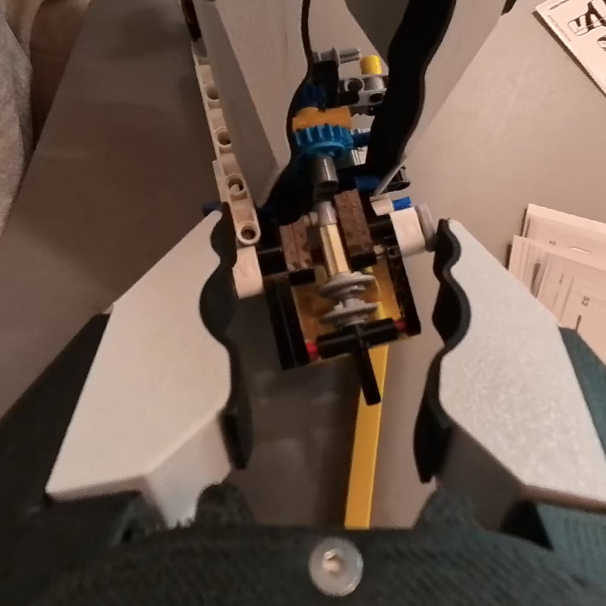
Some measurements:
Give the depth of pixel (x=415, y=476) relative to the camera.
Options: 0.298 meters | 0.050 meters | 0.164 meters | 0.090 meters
0.164 meters

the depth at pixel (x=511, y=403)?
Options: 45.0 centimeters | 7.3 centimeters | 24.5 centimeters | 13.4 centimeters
7.3 centimeters

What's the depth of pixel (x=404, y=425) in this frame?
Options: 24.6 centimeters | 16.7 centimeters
16.7 centimeters

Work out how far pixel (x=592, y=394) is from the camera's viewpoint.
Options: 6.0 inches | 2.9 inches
2.9 inches

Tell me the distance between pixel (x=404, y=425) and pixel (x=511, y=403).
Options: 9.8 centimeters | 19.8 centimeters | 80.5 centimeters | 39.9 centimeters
9.8 centimeters

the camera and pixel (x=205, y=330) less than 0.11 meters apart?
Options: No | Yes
Yes

